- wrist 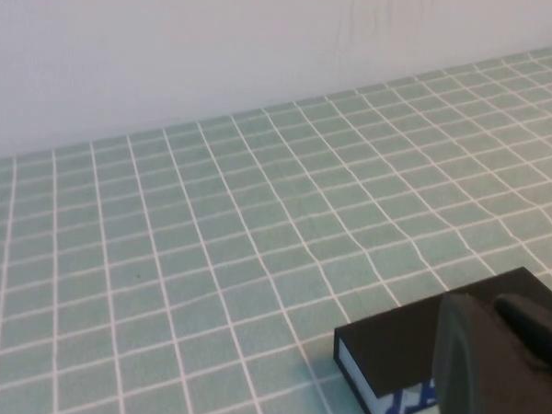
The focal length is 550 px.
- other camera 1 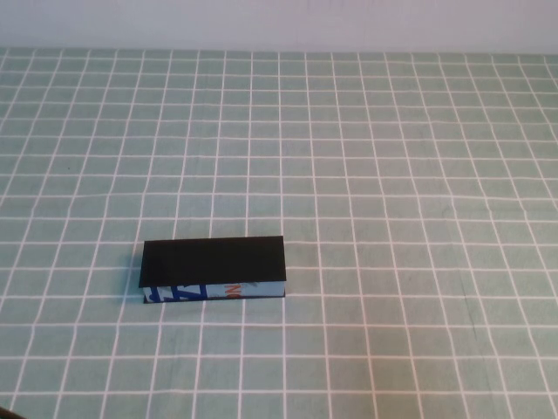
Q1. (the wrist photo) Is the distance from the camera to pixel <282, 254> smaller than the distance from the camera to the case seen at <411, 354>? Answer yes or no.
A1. No

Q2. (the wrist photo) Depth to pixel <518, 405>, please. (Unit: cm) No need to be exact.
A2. Pixel <518, 405> is at a depth of 8cm.

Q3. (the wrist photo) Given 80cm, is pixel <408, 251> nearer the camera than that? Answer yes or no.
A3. Yes

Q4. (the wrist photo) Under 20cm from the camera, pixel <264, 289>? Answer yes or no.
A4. No

